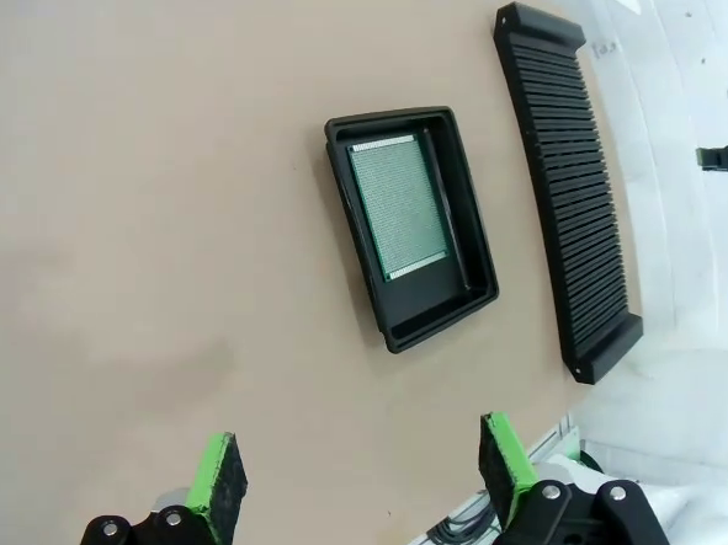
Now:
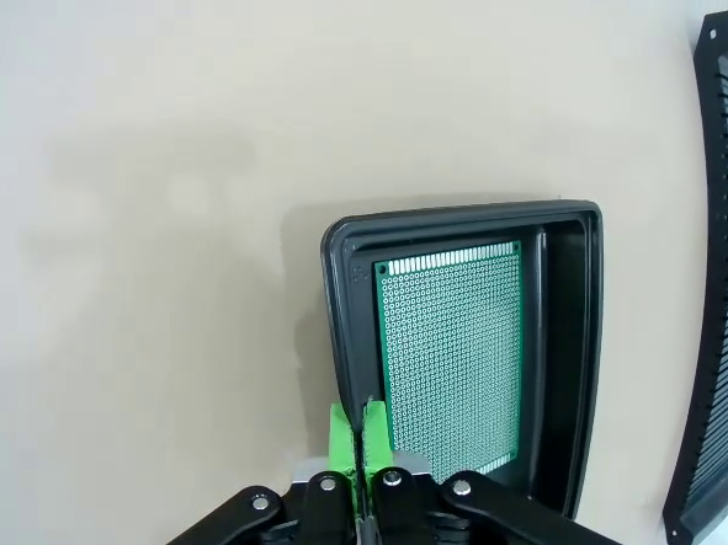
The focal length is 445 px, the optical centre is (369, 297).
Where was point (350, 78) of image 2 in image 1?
[290, 79]
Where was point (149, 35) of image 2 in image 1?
[191, 62]
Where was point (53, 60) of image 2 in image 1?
[140, 73]
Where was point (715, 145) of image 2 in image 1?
[516, 90]
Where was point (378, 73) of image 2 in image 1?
[302, 76]
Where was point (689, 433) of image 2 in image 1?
[556, 287]
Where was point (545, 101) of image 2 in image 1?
[390, 80]
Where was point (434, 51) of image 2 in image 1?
[328, 62]
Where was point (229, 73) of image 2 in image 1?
[233, 80]
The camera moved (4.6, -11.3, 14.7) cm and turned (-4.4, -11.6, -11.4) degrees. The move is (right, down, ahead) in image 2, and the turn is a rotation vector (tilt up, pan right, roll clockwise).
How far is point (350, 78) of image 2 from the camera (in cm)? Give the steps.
In image 1: (290, 79)
Lens distortion: too large to triangulate
Depth: about 16.0 cm
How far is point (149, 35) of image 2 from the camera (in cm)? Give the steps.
In image 1: (191, 62)
Lens distortion: too large to triangulate
Depth: about 12.9 cm
